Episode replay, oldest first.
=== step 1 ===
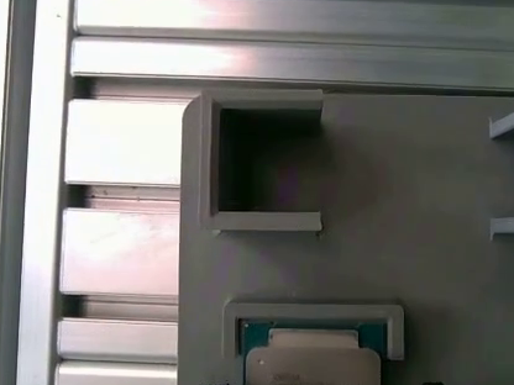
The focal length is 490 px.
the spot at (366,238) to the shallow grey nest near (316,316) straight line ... 33 mm
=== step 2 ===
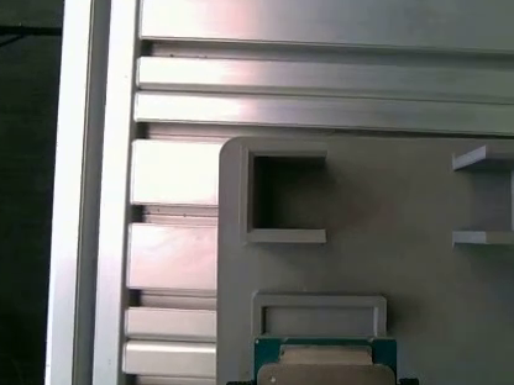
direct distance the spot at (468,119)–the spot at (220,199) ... 124 mm
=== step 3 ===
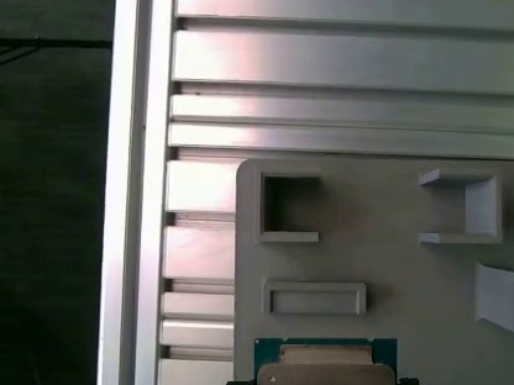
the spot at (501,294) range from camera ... 247 mm
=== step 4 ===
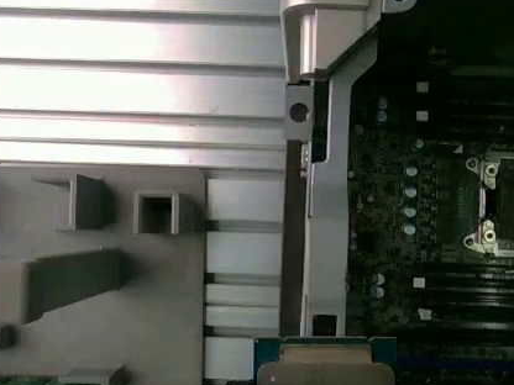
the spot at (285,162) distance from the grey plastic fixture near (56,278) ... 171 mm
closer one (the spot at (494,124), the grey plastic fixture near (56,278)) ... the grey plastic fixture near (56,278)
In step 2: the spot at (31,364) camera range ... 1101 mm
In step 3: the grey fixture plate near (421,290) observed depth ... 279 mm
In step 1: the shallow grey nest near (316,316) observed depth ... 154 mm
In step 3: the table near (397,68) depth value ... 295 mm
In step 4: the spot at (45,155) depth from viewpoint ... 390 mm
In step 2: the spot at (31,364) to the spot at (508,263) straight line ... 1131 mm
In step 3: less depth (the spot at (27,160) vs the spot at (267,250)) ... the spot at (267,250)
